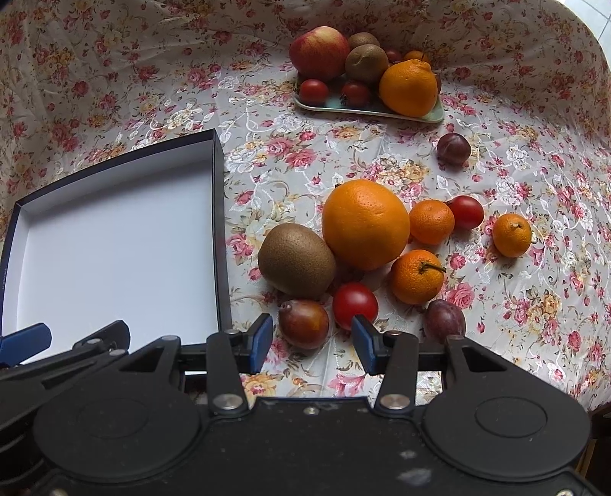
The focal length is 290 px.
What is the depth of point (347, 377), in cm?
19.7
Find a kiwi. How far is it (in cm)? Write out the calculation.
Location: (296, 260)
Endpoints: (263, 241), (332, 281)
Size in pixels = √((332 - 263)² + (281 - 241)²) = 80 px
Real size ≈ 5.6 cm
Depth = focal length × real size / size in pixels = 290 × 5.6 / 80 = 20.3 cm
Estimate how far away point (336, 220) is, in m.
0.196
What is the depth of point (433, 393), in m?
0.179
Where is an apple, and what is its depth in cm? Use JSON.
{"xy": [319, 54], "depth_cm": 27.1}
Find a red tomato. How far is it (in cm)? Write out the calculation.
Location: (353, 298)
Endpoints: (333, 312), (375, 296)
Size in pixels = √((375 - 333)² + (312 - 296)²) = 45 px
Real size ≈ 3.2 cm
Depth = focal length × real size / size in pixels = 290 × 3.2 / 45 = 20.6 cm
